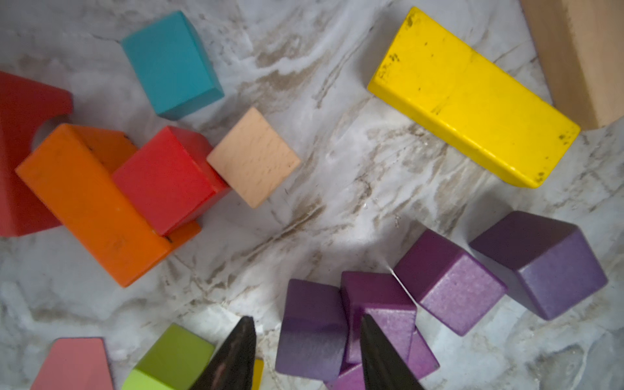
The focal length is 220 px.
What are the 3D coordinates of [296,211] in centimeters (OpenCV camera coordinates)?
(-0.6, 0.5, 11.4)

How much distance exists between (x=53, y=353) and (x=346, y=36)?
0.228 meters

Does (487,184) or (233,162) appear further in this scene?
(487,184)

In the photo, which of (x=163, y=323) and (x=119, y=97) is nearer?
(x=119, y=97)

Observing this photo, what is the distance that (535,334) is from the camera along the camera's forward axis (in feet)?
0.420

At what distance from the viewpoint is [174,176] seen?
0.270ft

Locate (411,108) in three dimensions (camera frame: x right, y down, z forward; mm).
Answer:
(44, -38, 94)

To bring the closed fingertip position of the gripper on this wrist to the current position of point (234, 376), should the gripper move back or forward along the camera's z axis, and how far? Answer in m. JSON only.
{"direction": "back", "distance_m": 0.030}

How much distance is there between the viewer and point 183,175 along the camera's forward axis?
0.082 m

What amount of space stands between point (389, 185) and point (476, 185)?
0.148 ft

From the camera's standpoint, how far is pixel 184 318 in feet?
0.407

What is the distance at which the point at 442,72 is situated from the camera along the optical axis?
3.51 inches

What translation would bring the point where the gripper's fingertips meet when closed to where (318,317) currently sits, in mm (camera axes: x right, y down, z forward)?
(4, -2, 3)

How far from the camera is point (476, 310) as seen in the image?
9.6cm

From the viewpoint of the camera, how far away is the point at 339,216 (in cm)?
11.5

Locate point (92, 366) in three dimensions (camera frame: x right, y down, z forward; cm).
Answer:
(-12.7, 9.0, 12.8)

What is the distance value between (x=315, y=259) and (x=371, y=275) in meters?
0.031

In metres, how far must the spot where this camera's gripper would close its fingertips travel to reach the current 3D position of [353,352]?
0.022

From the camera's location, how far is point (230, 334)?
0.081 metres

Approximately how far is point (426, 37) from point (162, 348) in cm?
18.3

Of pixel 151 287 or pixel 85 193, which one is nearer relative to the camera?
pixel 85 193

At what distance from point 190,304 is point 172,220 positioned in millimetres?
61

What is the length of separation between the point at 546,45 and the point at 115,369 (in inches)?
10.67

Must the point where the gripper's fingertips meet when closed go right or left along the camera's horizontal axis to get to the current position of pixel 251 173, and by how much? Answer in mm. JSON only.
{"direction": "left", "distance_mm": 24}

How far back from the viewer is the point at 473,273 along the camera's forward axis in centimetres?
9.4
